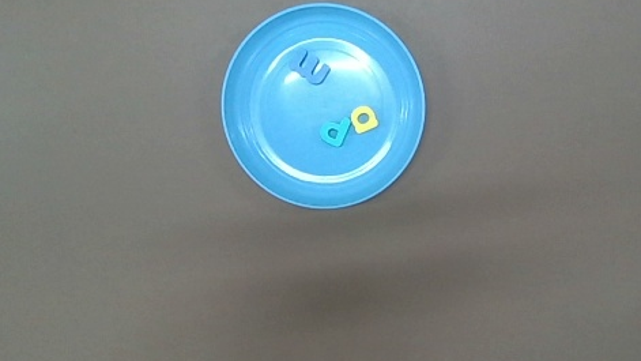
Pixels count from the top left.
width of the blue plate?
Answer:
Approx. 19.7 centimeters.
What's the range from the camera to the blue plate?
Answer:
Approx. 53.1 centimeters.
